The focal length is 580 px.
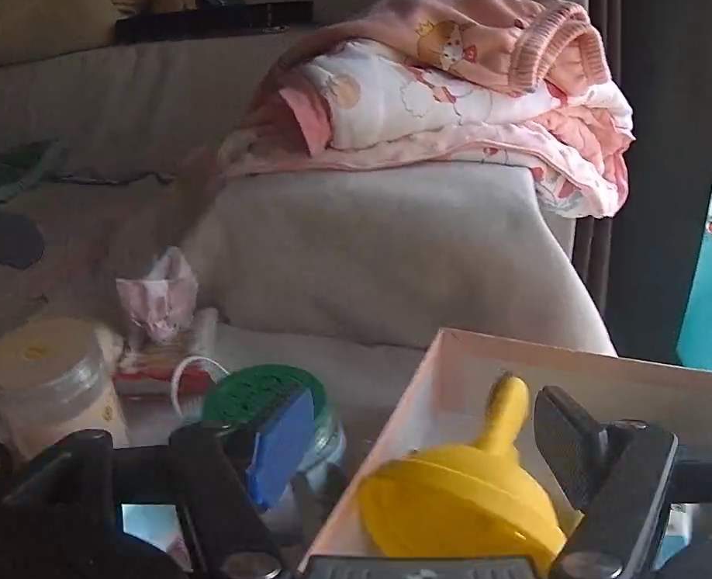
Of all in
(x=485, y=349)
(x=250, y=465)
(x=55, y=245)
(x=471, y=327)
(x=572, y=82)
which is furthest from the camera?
(x=55, y=245)

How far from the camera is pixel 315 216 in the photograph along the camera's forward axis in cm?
41.8

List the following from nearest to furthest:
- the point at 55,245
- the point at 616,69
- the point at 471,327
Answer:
the point at 471,327
the point at 616,69
the point at 55,245

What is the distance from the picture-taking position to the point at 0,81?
1110mm

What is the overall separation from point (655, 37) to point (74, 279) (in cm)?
88.8

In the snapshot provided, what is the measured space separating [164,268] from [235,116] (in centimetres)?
66.3

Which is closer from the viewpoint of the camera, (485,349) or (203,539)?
(203,539)

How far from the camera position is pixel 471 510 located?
8.75 inches

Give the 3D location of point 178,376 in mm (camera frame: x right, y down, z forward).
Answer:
(-126, 61, 391)

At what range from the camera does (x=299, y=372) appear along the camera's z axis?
304 millimetres

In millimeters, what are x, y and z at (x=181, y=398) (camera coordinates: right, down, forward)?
(-124, 77, 394)

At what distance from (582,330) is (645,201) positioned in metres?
0.630

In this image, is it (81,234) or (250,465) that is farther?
(81,234)

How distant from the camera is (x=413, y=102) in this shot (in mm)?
407

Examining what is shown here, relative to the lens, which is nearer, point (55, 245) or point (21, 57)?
point (55, 245)

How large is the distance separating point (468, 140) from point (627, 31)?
1.591 ft

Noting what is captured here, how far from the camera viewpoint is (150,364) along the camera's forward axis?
0.418 m

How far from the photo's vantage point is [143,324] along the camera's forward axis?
1.391ft

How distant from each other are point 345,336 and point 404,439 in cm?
15.3

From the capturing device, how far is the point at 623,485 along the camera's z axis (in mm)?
70

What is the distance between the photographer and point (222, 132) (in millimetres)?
1029

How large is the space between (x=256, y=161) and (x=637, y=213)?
71.1 centimetres

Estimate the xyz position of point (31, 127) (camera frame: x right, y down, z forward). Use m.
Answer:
(-0.746, -0.350, 1.128)
